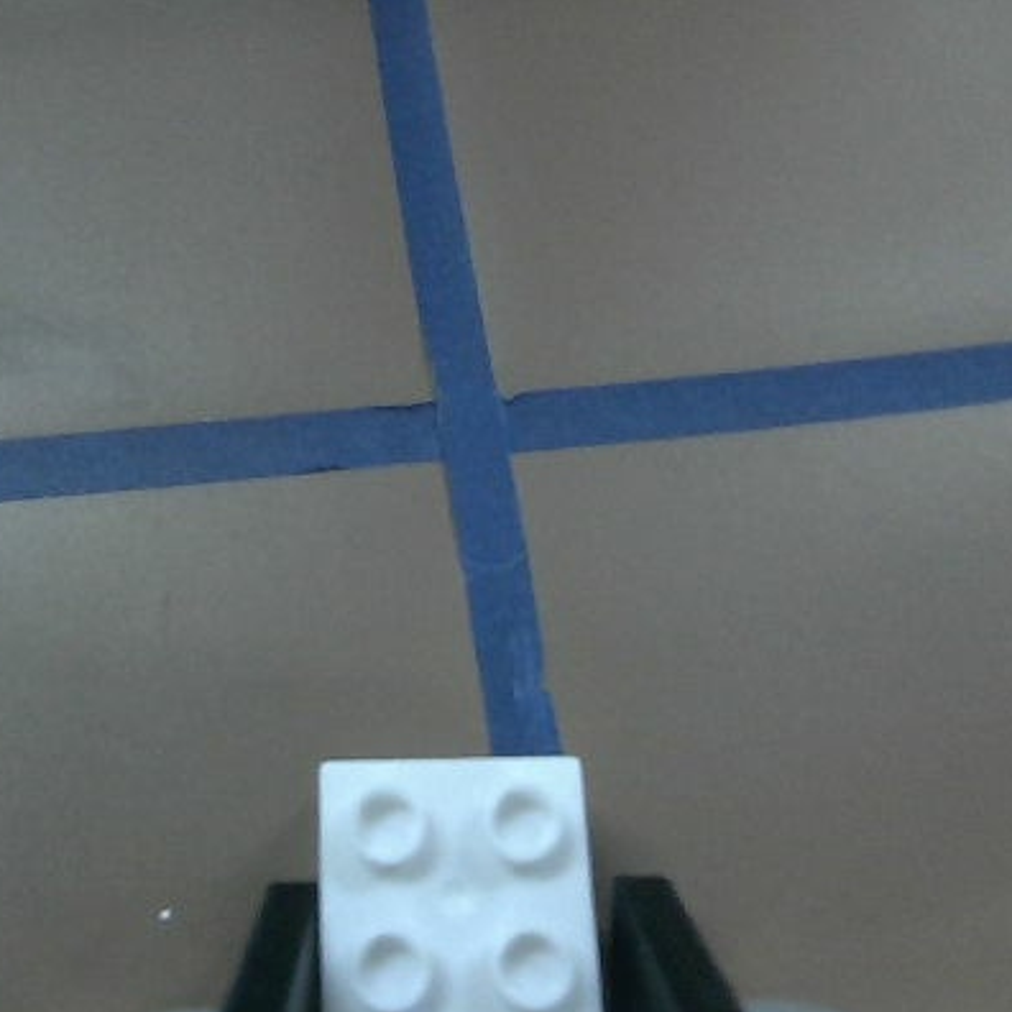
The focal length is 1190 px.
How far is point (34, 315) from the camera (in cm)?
18.8
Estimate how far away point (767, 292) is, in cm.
19.3
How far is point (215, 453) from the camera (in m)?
0.180
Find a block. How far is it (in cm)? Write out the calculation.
Location: (458, 931)
Opposite edges: (320, 904), (591, 898)
Apparent size = √((591 − 320)² + (904 − 898)²) = 271 px
True size ≈ 3.2 cm
Distance = focal length × true size / apparent size = 1190 × 3.2 / 271 = 14.1 cm
